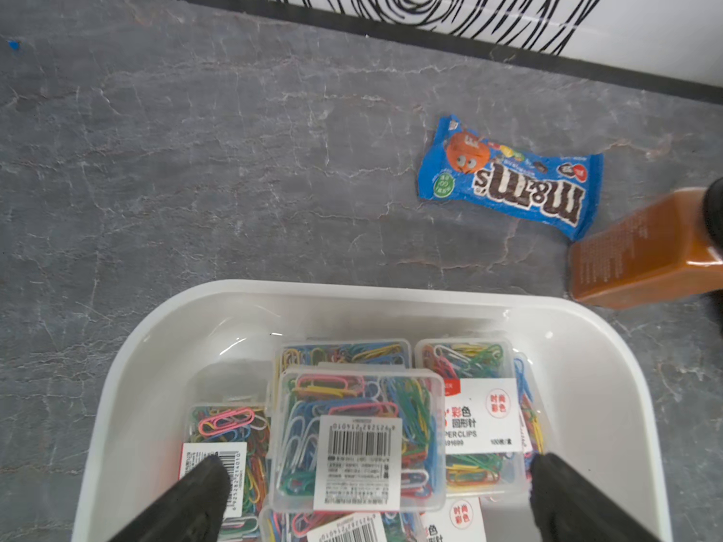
Prompt: How would you describe where the brown jar @ (697, 243) is, relative to the fingers, on all three gripper axes in m?
Response: right by 0.150 m, then up by 0.037 m, then forward by 0.081 m

Prompt: Which way should you move, and how far in each direction, so you point directly at the blue candy packet @ (543, 189) in m?
Response: right by 0.115 m, then up by 0.043 m

